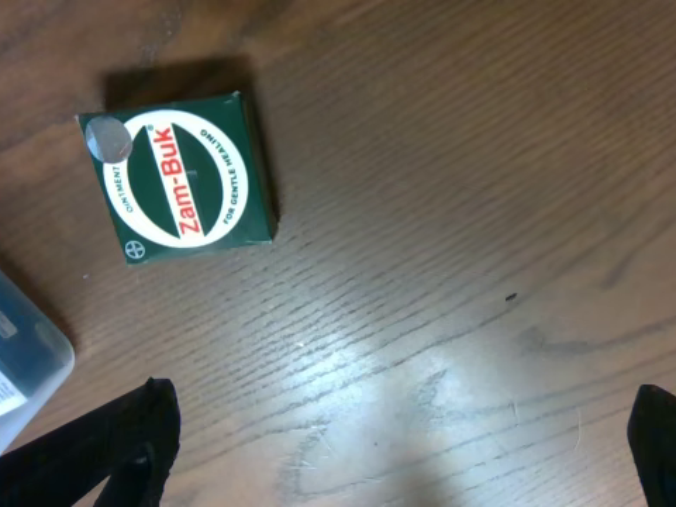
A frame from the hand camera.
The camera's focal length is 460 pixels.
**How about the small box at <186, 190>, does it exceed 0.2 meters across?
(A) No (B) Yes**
A

